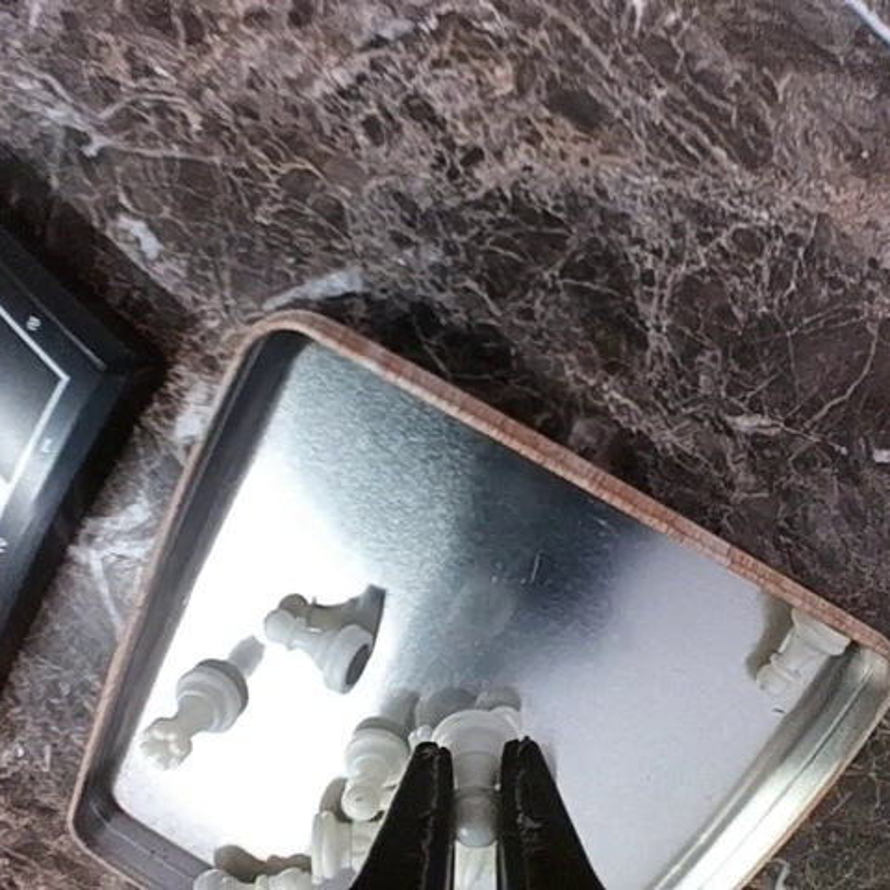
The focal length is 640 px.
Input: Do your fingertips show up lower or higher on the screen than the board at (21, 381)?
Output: lower
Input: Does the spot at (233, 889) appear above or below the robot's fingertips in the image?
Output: below
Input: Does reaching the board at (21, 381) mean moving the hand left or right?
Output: left
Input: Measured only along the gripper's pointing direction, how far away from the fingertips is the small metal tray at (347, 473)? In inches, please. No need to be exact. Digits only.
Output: 2
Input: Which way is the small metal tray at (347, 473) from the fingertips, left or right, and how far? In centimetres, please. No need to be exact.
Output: 3 to the left
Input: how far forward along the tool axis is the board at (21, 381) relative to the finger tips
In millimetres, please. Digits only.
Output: 53
